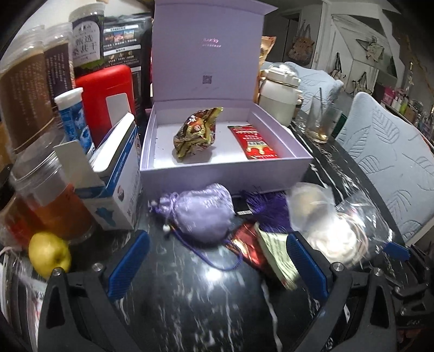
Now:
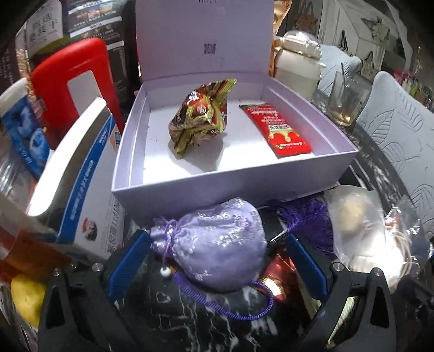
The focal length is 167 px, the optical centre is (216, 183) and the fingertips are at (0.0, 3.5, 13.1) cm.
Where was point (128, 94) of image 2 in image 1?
[141, 110]
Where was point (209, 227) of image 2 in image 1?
[198, 196]
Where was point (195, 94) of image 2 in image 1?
[193, 117]
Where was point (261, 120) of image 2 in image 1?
[243, 137]
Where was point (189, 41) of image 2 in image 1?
[192, 73]
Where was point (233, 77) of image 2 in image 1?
[221, 105]
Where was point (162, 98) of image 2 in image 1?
[167, 117]
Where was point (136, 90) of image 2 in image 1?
[147, 108]
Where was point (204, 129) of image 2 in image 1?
[198, 141]
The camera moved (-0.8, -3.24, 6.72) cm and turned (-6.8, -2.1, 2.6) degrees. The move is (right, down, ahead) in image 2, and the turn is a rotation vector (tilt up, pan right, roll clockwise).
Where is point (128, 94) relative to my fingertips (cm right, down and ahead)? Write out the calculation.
In image 1: (141, 110)
Lens distortion: too large to triangulate
Estimated depth ≈ 22.7 cm
Right of the camera ≈ -15.0 cm
Down from the camera ≈ -15.3 cm
Offset = (right, down, depth) − fingertips = (-15.0, -15.3, 22.7) − (0.0, 3.5, 13.1) = (-15.0, -18.8, 9.6) cm
If I closed now, would that point be between the fingertips? no
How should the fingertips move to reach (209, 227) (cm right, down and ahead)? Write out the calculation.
In image 1: (198, 196)
Lens distortion: small
Corrected for the turn = (198, 196) rotated by (6.8, 2.1, -2.6) degrees = (204, 177)
Parallax in y = 177 − 227 = -50 px
Pixels from centre = 177 − 183 = -6 px
Depth = (focal length × move down − pixels from centre × move ahead) / parallax = (167 × (-3.24) − (-6) × 6.72) / (-50) = (-541.08 − (-40.32)) / (-50) = -500.76 / (-50) = 10.0 cm
Right of the camera = (x − centre x) × depth / focal length = (209 − 216) × 10.0 / 167 = -0.4 cm
Down from the camera = (y − centre y) × depth / focal length = (227 − 183) × 10.0 / 167 = 2.6 cm
Offset = (right, down, depth) − fingertips = (-0.4, 2.6, 10.0) − (0.0, 3.5, 13.1) = (-0.4, -0.9, -3.1) cm
If I closed now, would that point be between the fingertips? maybe
